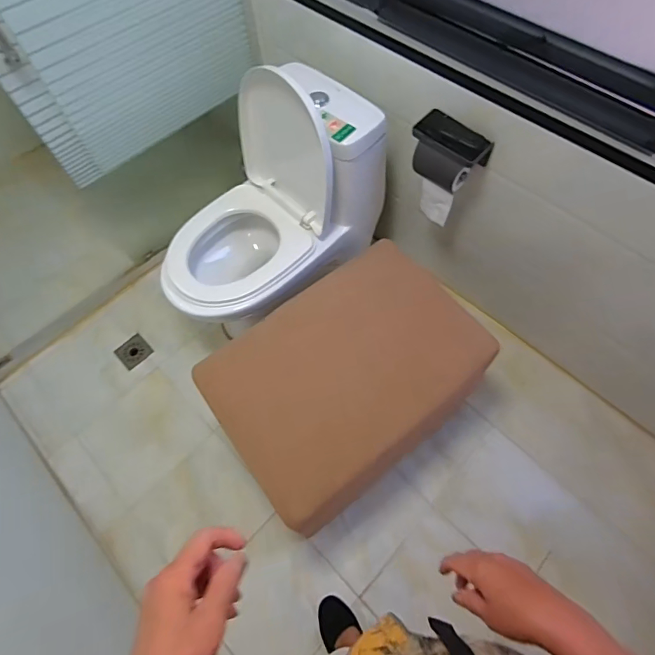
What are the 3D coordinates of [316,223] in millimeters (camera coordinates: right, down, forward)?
(-31, -305, 1272)

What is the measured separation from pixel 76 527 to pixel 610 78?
1688mm

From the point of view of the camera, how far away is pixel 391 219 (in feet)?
4.818

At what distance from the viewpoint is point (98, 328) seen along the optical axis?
162.6cm

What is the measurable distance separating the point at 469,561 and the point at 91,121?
1316mm

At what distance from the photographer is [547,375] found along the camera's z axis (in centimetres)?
143.1

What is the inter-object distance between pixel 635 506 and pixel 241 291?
4.115ft

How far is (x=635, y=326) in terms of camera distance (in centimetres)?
115.8

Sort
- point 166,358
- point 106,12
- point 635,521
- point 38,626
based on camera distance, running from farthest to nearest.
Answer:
point 166,358
point 635,521
point 106,12
point 38,626

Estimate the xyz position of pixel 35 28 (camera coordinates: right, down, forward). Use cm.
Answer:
(-65.6, -67.6, 97.4)

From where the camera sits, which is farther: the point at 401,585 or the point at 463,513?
the point at 463,513

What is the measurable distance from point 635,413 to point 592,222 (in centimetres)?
63.8

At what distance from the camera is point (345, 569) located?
4.145ft

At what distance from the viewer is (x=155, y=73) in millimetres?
1233

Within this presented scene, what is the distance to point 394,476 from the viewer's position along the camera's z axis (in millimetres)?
1341

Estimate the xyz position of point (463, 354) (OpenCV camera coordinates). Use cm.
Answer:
(32.7, 5.9, 109.1)

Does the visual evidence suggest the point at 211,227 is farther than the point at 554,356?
No

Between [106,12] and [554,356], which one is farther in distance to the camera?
[554,356]

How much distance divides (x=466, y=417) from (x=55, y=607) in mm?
1095

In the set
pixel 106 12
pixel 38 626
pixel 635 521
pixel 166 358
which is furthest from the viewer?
pixel 166 358

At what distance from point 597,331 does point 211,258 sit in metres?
1.129

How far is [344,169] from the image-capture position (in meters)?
1.116

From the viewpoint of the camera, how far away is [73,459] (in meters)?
1.430
